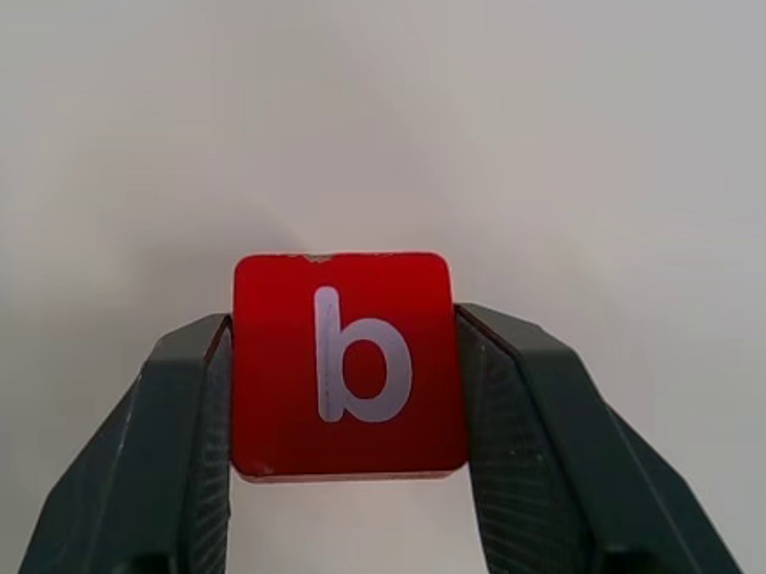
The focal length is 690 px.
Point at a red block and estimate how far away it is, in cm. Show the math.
Location: (347, 377)
Edge pixels: (349, 254), (349, 476)
Size in pixels = 476 - 254 = 222 px
True size: about 3.1 cm
Distance from the camera = focal length * true size / size in pixels = 690 * 3.1 / 222 = 9.6 cm
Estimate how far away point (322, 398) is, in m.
0.093
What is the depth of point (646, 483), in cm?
6.2
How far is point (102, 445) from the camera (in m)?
0.069
